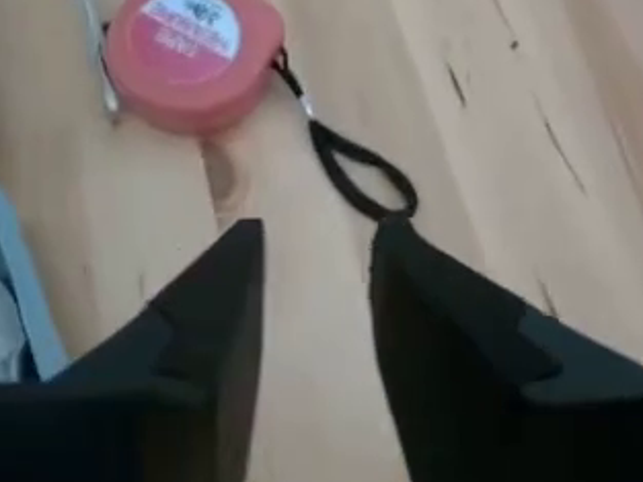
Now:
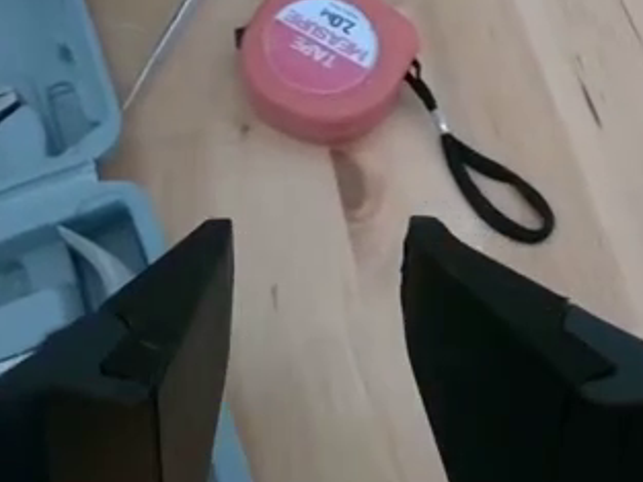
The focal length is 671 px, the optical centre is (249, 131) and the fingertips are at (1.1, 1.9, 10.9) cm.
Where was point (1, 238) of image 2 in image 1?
out of view
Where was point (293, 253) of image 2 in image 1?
[160, 244]
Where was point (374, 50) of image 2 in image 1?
[237, 40]
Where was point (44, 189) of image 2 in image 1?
out of view
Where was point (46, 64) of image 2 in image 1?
out of view
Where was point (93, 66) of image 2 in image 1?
out of view
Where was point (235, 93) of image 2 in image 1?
[103, 86]
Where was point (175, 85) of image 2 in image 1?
[44, 81]
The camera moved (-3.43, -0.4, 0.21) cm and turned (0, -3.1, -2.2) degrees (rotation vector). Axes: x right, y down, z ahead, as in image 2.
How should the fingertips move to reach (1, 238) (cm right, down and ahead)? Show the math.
Same point in image 1: out of view, so can't triangulate
Estimated depth ≈ 20.6 cm
Right of the camera = (x − centre x) × depth ÷ focal length = (1 − 249) × 20.6 ÷ 671 = -7.6 cm
Down from the camera = (y − centre y) × depth ÷ focal length = (238 − 131) × 20.6 ÷ 671 = 3.3 cm
From the fingertips = (right, down, depth) − fingertips = (-7.6, 3.3, 20.6) − (1.1, 1.9, 10.9) = (-8.7, 1.4, 9.7) cm
Between the fingers? no
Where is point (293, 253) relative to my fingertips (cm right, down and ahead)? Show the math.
Same point in image 1: (160, 244)
Lens distortion: small
Corrected for the turn = (160, 244) rotated by (0, 3.1, 2.2) degrees = (192, 241)
Shift in x = 192 − 293 = -101 px
Pixels from centre = 192 − 249 = -57 px
Depth = (focal length × move right − pixels from centre × move ahead) ÷ shift = (671 × (-3.43) − (-57) × 0.21) ÷ (-101) = (-2301.53 − (-11.97)) ÷ (-101) = -2289.56 ÷ (-101) = 22.7 cm
Right of the camera = (x − centre x) × depth ÷ focal length = (293 − 249) × 22.7 ÷ 671 = 1.5 cm
Down from the camera = (y − centre y) × depth ÷ focal length = (253 − 131) × 22.7 ÷ 671 = 4.1 cm
From the fingertips = (right, down, depth) − fingertips = (1.5, 4.1, 22.7) − (1.1, 1.9, 10.9) = (0.4, 2.2, 11.8) cm
Between the fingers? no
